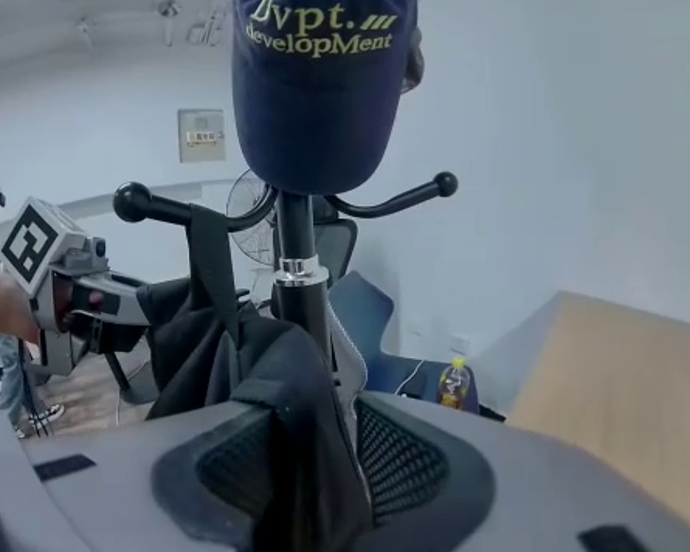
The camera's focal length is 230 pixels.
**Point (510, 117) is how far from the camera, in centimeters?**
69.2 centimeters.

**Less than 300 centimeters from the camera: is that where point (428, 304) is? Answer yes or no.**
Yes.

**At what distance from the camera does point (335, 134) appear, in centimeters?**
14.1 centimeters.

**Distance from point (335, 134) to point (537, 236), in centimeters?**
92.8 centimeters.

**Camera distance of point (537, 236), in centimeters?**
73.2 centimeters.

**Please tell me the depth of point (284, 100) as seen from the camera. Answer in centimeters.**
12.1 centimeters.

